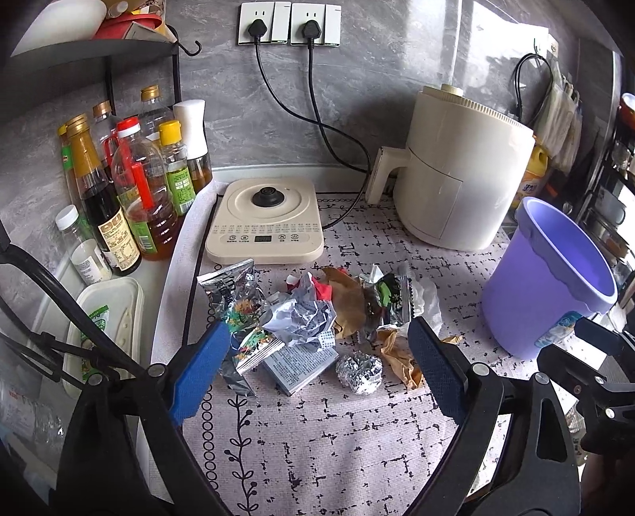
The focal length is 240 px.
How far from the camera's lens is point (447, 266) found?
367 mm

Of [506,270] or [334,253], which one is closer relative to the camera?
[506,270]

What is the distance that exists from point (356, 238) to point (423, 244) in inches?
4.84

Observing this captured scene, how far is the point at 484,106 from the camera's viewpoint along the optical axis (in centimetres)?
22.5

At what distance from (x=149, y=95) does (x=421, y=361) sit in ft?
1.548

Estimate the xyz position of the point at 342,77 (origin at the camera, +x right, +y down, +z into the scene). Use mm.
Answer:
(47, -330, 367)

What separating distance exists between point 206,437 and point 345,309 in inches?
7.77

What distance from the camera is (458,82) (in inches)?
14.70

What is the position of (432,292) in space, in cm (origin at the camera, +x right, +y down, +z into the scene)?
(15.2, 5.0, 29.3)

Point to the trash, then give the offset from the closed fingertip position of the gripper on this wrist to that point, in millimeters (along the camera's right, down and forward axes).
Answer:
[317, 317], offset (1, 21, 81)

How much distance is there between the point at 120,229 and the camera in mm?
264

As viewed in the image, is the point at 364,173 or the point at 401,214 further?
the point at 364,173

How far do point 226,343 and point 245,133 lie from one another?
431mm

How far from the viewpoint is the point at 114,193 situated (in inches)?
9.62

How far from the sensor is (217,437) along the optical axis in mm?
170

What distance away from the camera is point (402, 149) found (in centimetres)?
38.2

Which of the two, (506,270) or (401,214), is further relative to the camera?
(401,214)

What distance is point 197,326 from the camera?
26.1cm
